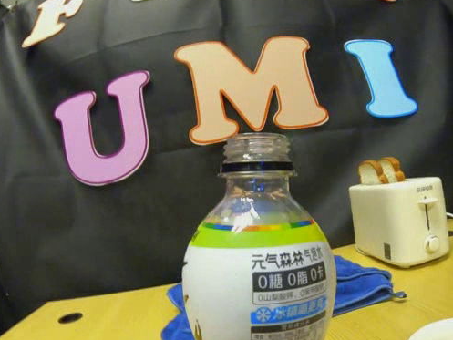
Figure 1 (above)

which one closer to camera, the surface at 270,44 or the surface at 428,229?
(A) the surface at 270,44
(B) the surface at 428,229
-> B
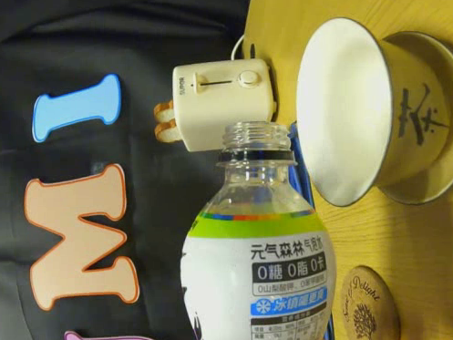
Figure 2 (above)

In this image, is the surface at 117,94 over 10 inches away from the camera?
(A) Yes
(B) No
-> A
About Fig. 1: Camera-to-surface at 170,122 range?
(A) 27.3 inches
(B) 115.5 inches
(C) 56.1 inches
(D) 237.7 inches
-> A
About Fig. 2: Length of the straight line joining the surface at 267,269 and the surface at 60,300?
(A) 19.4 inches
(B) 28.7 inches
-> B
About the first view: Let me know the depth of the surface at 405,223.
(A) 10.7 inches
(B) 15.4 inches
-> B
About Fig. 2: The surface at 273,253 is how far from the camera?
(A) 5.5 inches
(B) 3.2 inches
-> B
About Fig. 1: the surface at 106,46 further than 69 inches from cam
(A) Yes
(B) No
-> B
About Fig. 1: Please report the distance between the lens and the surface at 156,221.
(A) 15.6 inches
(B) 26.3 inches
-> B
